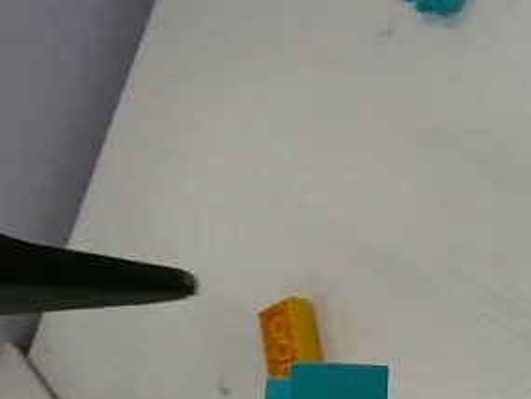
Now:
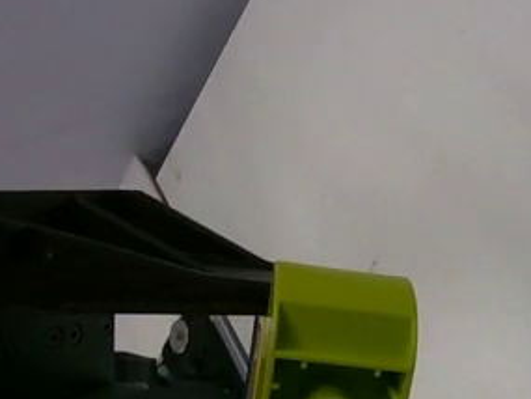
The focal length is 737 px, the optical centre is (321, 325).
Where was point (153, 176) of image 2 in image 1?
[25, 355]
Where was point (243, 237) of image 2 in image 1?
[110, 388]
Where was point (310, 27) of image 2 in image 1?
[140, 196]
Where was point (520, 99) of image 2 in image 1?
[307, 214]
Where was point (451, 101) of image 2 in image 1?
[257, 228]
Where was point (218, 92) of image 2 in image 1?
hidden
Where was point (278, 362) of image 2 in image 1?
moved
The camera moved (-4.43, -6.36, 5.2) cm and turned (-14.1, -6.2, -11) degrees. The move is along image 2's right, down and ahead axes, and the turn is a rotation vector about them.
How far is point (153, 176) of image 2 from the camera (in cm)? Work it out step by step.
Match in image 1: (25, 355)
Lens distortion: small
Corrected for the turn = (25, 355) rotated by (14.1, 6.2, 11) degrees = (124, 125)
Disparity in y = 125 - 176 = -51 px
Pixels from centre = 125 - 325 = -200 px
Depth = (focal length * move down - pixels from centre * move ahead) / disparity = (737 * (-6.36) - (-200) * 5.2) / (-51) = (-4687.32 - (-1040)) / (-51) = -3647.32 / (-51) = 71.5 cm
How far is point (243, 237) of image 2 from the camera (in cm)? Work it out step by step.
Match in image 1: (110, 388)
Lens distortion: small
Corrected for the turn = (110, 388) rotated by (14.1, 6.2, 11) degrees = (201, 173)
Disparity in y = 173 - 237 = -64 px
Pixels from centre = 173 - 325 = -152 px
Depth = (focal length * move down - pixels from centre * move ahead) / disparity = (737 * (-6.36) - (-152) * 5.2) / (-64) = (-4687.32 - (-790.4)) / (-64) = -3896.92 / (-64) = 60.9 cm
